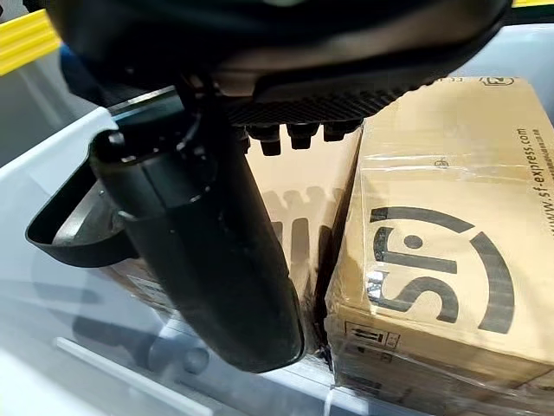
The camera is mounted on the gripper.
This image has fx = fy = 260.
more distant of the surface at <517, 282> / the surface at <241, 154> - The surface at <517, 282>
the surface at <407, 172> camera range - 7 inches
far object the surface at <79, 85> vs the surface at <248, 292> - The surface at <248, 292>
